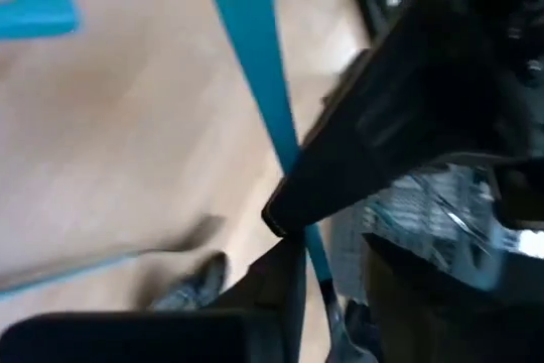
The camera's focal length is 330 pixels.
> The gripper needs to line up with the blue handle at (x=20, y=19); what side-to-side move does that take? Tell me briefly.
5.7 inches left.
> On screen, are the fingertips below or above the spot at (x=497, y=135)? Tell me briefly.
The fingertips appear below the spot at (x=497, y=135) in the picture.
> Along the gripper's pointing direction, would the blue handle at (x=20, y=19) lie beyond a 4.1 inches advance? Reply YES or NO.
NO
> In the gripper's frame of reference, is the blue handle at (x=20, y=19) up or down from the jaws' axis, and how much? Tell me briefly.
A correction of 2.9 inches up.
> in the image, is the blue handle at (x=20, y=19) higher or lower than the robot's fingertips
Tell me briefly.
The blue handle at (x=20, y=19) is higher in the image.
